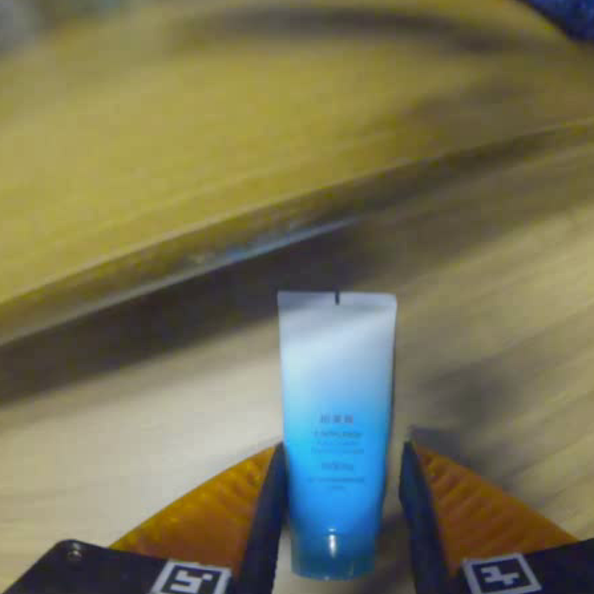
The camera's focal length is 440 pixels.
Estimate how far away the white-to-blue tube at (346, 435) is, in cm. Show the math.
Real size ≈ 3.7 cm
Endpoints: (283, 435), (391, 435)
Apparent size = 391 − 283 = 108 px
Distance = focal length × real size ÷ apparent size = 440 × 3.7 ÷ 108 = 15.1 cm
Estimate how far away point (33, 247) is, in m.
0.060
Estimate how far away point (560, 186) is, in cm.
21.3
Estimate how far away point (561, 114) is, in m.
0.077
